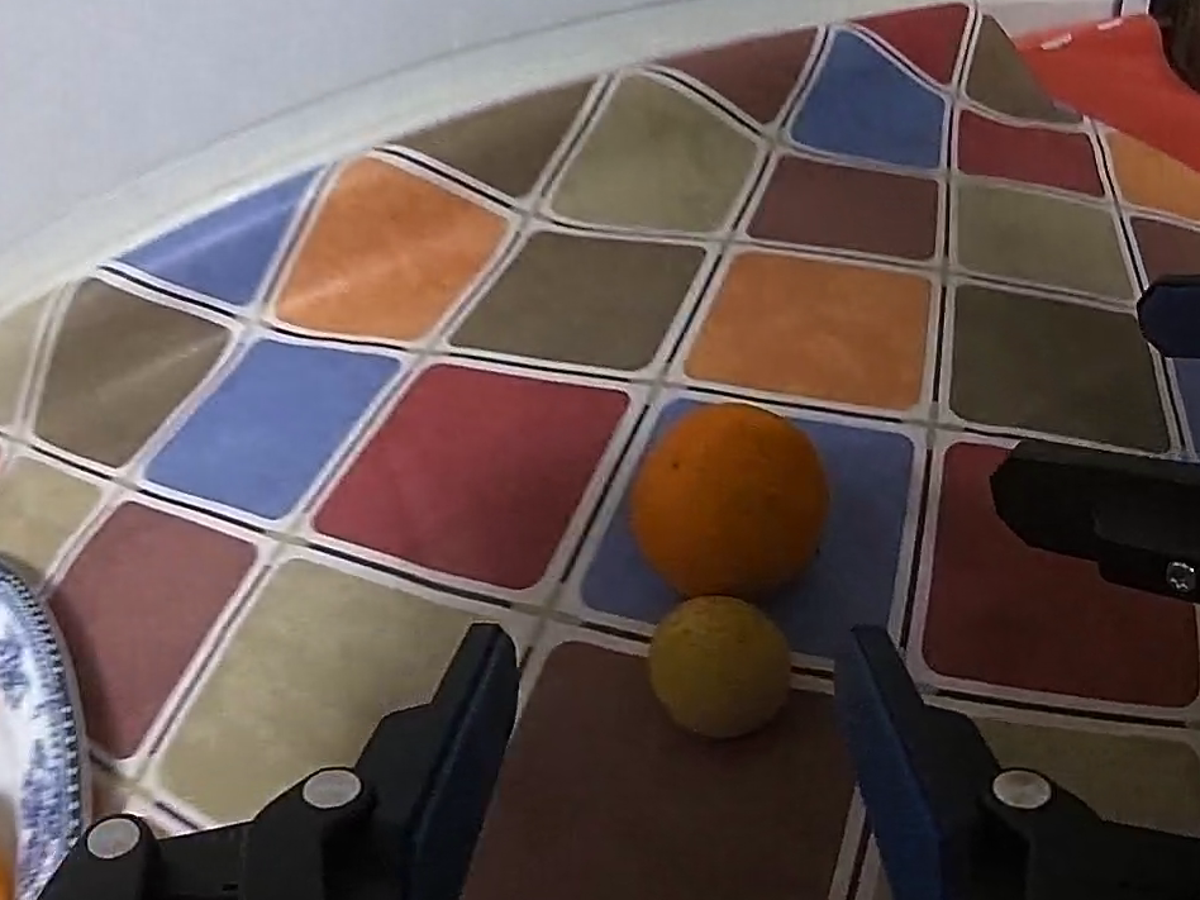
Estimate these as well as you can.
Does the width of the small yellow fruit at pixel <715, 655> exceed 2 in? nope
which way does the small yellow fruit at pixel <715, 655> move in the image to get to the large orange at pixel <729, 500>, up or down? up
